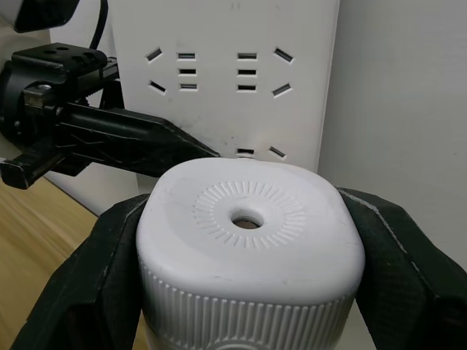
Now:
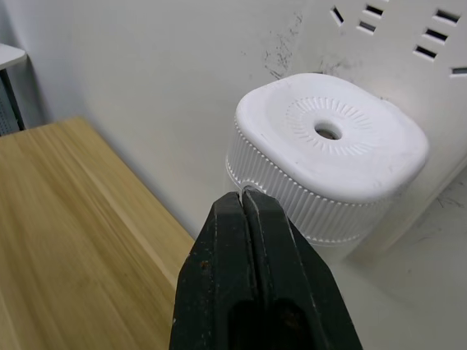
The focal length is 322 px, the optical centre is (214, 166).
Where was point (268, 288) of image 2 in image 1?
on the gripper
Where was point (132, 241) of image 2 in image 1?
hidden
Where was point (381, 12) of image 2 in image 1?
[194, 71]
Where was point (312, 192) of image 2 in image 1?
moved
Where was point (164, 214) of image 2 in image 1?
hidden
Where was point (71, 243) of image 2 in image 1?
[35, 287]
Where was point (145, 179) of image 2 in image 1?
[98, 211]
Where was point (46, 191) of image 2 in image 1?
[3, 245]
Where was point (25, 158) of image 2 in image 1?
out of view
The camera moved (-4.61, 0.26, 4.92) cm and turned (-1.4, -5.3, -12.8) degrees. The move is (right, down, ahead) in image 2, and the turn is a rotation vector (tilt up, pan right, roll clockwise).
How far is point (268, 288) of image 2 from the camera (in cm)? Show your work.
Match in image 1: it moves with the camera, so can't triangulate
Estimated depth ≈ 6.0 cm
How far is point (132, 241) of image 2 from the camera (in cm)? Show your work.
Match in image 1: hidden, so can't triangulate
Estimated depth ≈ 36.2 cm
